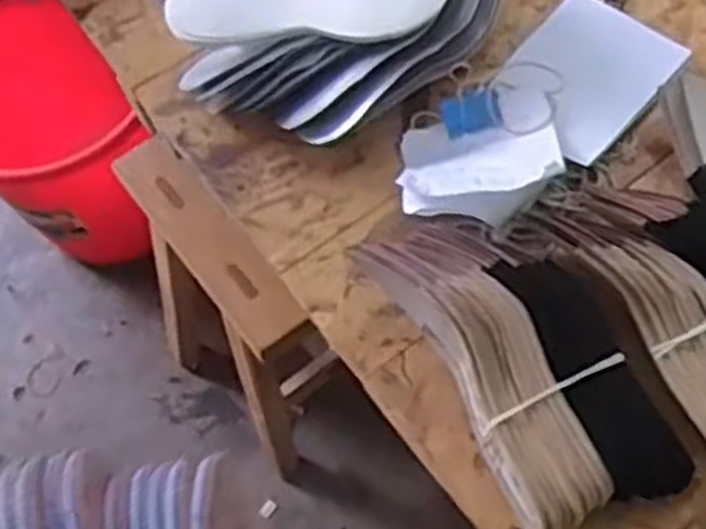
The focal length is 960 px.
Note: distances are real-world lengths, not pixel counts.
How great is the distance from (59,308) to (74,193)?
23.8 cm

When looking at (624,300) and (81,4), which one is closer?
(624,300)

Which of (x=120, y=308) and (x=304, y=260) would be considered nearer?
(x=304, y=260)

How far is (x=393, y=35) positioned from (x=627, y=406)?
1.203ft

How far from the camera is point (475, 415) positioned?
27.23 inches

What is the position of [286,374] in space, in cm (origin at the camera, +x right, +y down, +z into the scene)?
(-8.7, 14.8, 130.4)

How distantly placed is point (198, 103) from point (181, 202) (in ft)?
0.937

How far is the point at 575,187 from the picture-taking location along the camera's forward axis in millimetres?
790

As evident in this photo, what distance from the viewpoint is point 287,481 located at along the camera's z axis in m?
1.411

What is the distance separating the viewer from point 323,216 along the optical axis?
2.737 ft

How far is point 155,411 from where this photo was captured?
1.538m

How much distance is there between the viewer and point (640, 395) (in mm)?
655

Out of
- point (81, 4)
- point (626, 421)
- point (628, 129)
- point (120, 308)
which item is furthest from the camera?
point (120, 308)

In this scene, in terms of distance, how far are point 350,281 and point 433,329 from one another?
97 mm

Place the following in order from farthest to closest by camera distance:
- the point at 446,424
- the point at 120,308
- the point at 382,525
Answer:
the point at 120,308 → the point at 382,525 → the point at 446,424

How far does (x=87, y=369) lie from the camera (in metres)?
1.578

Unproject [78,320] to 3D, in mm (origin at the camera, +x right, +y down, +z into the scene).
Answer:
(-437, 89, 1595)

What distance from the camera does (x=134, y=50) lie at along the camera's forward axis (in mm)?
945

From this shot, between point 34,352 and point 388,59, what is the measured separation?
98.9cm

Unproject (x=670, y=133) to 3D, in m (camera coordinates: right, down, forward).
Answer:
(0.271, -0.112, 0.799)

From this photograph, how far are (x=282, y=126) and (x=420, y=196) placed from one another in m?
0.175

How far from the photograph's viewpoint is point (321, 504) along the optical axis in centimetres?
140.7

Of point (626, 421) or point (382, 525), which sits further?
point (382, 525)
